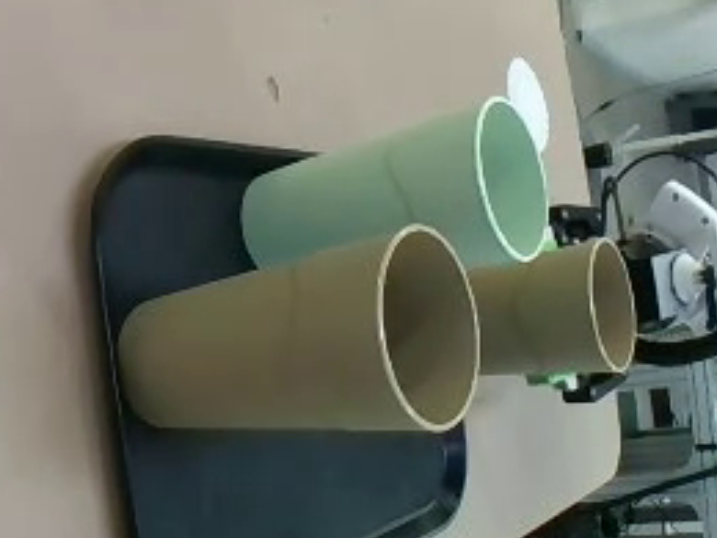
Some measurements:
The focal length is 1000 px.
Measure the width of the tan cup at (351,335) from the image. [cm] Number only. 7.1
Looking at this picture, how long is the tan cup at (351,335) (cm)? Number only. 16.9
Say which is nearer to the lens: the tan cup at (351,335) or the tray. tan cup
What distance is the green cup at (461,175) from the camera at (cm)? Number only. 47.7
